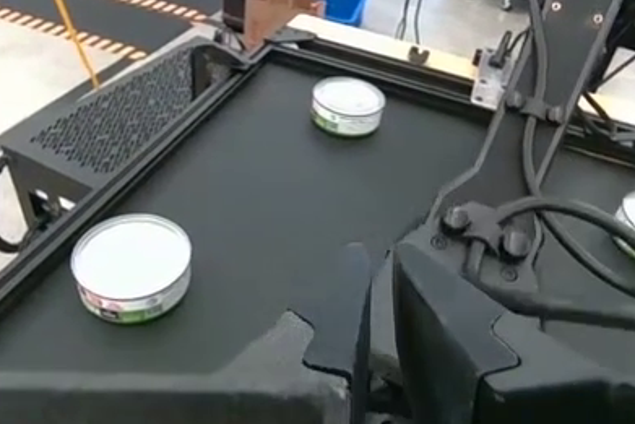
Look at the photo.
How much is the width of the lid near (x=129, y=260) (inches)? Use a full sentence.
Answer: For the lid near (x=129, y=260), the width is 3.4in.
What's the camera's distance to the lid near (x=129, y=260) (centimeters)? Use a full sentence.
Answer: The depth of the lid near (x=129, y=260) is 39.7cm.
